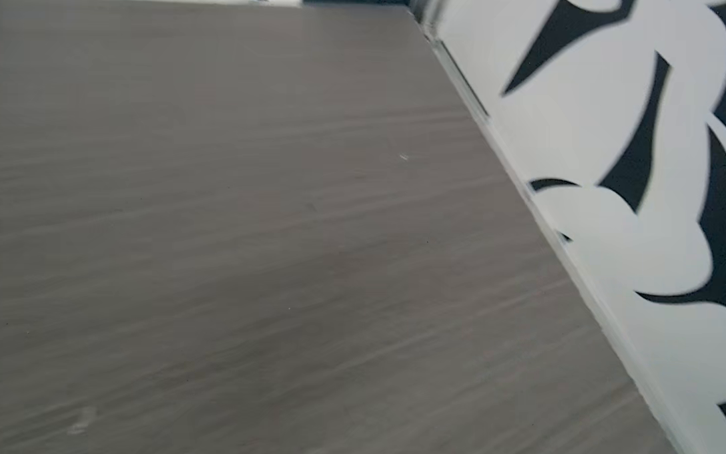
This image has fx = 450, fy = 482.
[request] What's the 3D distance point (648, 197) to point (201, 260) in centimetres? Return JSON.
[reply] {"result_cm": 34.5}
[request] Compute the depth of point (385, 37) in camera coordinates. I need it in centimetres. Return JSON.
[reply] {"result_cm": 47.3}
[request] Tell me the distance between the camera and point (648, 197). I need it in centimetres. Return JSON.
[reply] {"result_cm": 35.0}
